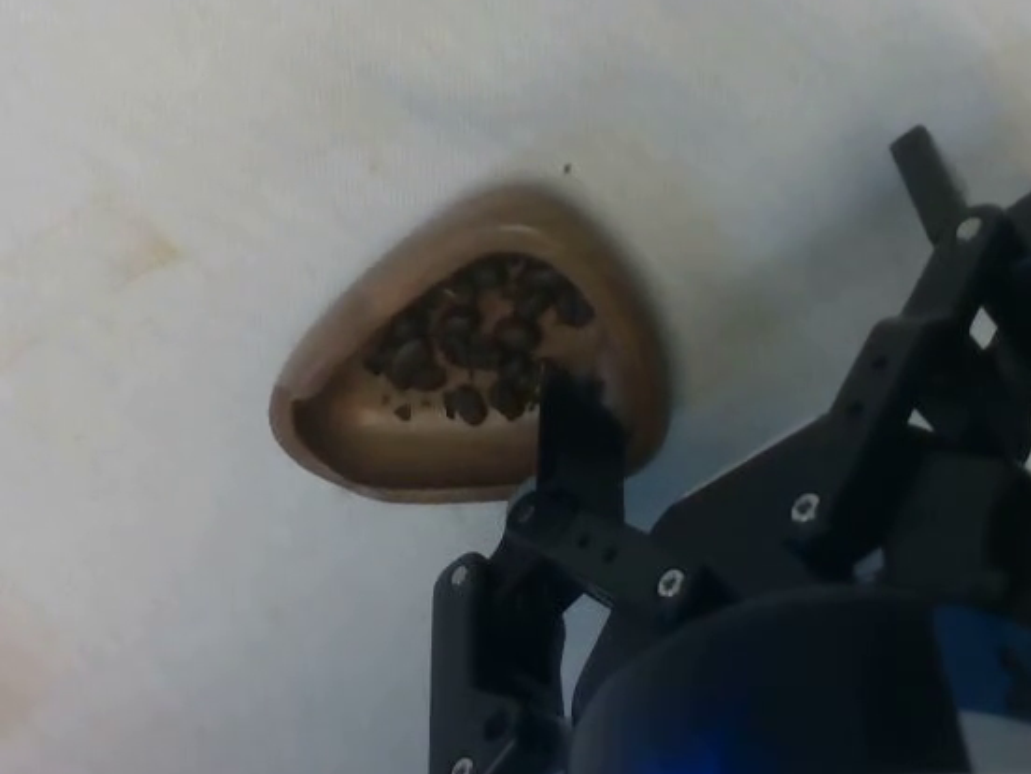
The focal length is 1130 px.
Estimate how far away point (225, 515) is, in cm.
30.8
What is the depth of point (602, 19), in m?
0.232
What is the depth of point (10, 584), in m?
0.324
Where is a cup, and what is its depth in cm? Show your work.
Pixel: (355, 427)
Opposite edges: (272, 397), (652, 307)
Span in pixels = sqrt((652 - 272)^2 + (397 - 307)^2) = 391 px
Physical span: about 9.3 cm
Distance = focal length * physical span / span in pixels = 1130 * 9.3 / 391 = 26.9 cm
